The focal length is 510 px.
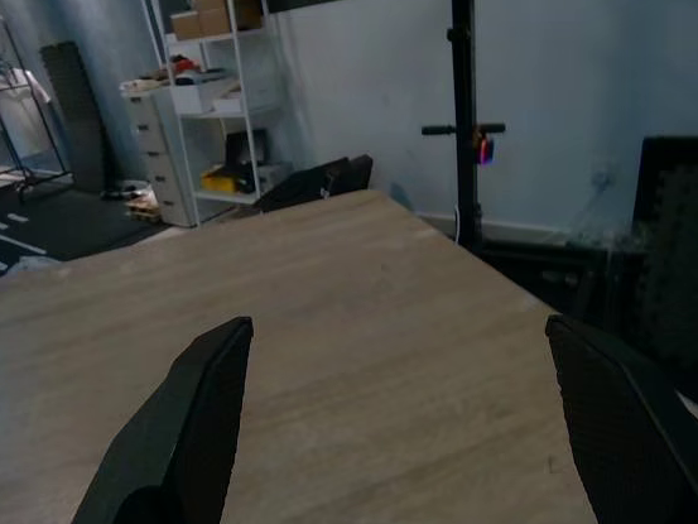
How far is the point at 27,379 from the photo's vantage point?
41.0cm

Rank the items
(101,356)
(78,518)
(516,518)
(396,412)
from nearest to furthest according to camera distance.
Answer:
(78,518), (516,518), (396,412), (101,356)

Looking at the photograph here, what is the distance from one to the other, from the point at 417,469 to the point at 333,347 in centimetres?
13.2

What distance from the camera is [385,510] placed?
0.257m

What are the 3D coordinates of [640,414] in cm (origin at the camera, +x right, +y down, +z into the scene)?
(4.3, 2.2, 7.6)

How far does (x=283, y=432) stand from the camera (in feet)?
1.045

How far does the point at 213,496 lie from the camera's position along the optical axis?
3.16 inches

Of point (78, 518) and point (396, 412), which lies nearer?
point (78, 518)

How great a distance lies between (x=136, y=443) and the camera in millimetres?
71

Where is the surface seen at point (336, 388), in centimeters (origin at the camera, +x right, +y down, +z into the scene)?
(-0.8, 8.5, 34.9)

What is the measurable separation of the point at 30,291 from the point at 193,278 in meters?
0.189

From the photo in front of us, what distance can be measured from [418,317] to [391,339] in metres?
0.035

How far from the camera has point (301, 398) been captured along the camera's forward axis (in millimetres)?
345

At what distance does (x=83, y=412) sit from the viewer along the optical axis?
363mm

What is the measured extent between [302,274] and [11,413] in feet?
0.857

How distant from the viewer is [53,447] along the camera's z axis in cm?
33.4

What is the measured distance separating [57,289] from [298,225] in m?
0.277

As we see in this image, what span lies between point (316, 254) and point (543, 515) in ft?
1.174

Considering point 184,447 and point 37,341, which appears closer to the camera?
point 184,447

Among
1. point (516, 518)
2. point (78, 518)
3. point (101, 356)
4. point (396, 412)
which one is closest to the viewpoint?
point (78, 518)

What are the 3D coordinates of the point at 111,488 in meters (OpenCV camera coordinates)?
(-0.030, 0.029, 0.066)

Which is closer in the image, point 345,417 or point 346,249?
point 345,417

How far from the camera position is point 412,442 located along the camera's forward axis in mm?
296
